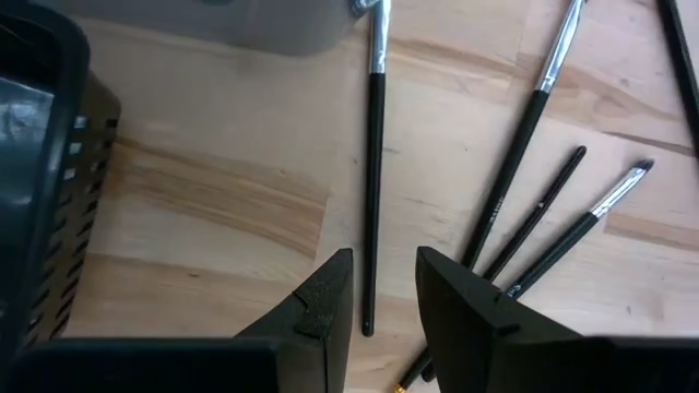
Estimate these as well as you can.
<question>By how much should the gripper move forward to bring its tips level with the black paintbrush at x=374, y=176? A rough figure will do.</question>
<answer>Still 4 centimetres.</answer>
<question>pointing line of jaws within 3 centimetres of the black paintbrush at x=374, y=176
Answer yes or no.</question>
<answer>yes</answer>
